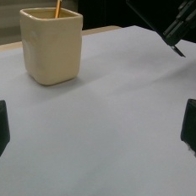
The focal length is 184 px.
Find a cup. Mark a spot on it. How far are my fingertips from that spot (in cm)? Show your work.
Where the fingertips would meet: pixel (92, 106), depth ≈ 11.4 cm
Cup: pixel (51, 46), depth ≈ 27.0 cm
Ahead = object depth - fingertip depth = 27.0 - 11.4 = 15.6 cm
Right of the fingertips ≈ -4.7 cm
Down from the fingertips ≈ -7.9 cm
Distance = √(ahead² + right² + down²) = √(15.6² + (-4.7)² + (-7.9)²) = 18.1 cm
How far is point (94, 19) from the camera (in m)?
1.507
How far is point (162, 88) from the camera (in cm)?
33.1
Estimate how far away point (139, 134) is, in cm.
23.5
